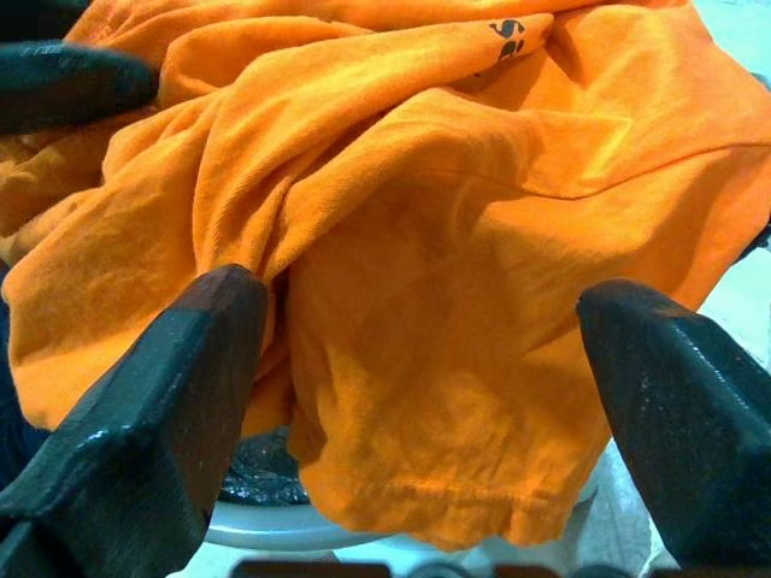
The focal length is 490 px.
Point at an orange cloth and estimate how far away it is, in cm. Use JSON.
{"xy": [427, 171], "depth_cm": 11.2}
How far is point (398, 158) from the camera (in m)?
0.105
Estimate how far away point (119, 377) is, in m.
0.066
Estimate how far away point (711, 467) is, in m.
0.063
